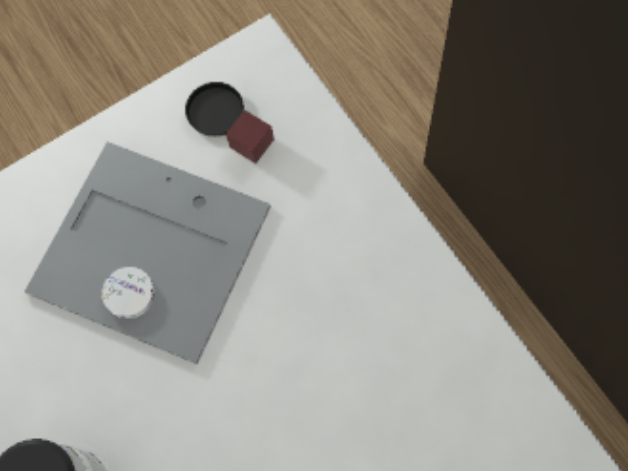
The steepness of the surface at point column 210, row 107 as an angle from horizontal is 0 deg.
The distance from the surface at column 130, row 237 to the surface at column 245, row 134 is 0.145m.
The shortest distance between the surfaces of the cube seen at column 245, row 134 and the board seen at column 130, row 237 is 0.035m.
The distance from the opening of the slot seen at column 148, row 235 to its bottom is 0.004m.
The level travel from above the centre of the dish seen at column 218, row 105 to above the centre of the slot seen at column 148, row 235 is 0.144m.
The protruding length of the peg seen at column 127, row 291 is 0.011m.
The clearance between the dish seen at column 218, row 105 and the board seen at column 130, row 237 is 0.042m.
